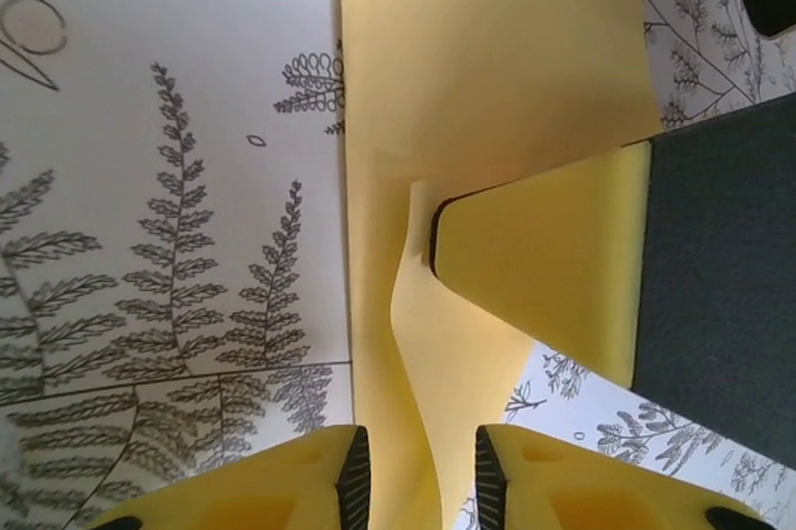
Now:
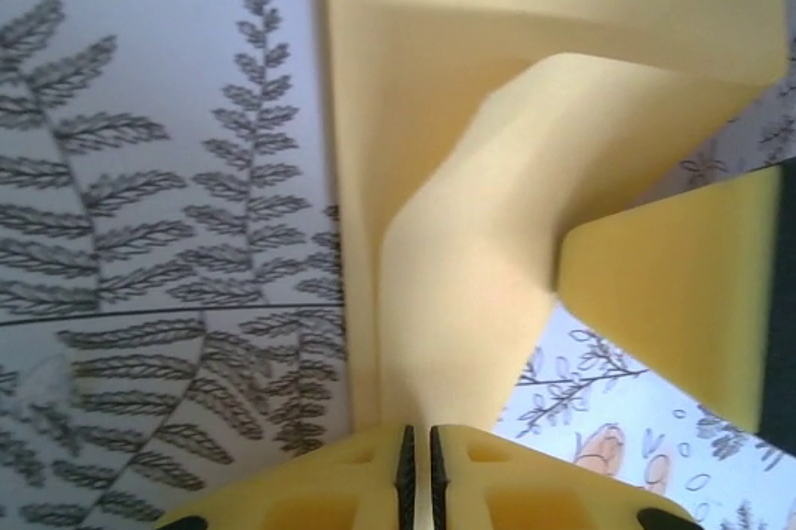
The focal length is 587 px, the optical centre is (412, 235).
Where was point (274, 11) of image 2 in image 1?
[189, 135]
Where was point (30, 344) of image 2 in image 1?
out of view
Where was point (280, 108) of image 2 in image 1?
[197, 213]
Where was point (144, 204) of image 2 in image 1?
[81, 303]
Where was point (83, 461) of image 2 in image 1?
[31, 520]
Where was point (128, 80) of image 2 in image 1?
[64, 204]
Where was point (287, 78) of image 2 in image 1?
[202, 188]
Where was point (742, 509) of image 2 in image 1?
hidden
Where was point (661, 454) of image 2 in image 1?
hidden
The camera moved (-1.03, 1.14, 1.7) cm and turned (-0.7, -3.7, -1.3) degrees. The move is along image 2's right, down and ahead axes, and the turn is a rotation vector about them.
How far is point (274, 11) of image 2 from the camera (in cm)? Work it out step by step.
Match in image 1: (189, 135)
Lens distortion: small
Without the rotation = (189, 135) rotated by (0.7, 3.7, 1.3) degrees = (233, 125)
Disparity in y = 125 − 11 = 114 px
Pixels from centre = 125 − 235 = -110 px
Depth = (focal length × move down − pixels from centre × move ahead) / disparity = (587 × 1.14 − (-110) × 1.7) / 114 = (669.18 − (-187)) / 114 = 856.18 / 114 = 7.5 cm
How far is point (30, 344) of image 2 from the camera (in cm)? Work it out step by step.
Match in image 1: out of view, so can't triangulate
Depth by eye ≈ 6.5 cm
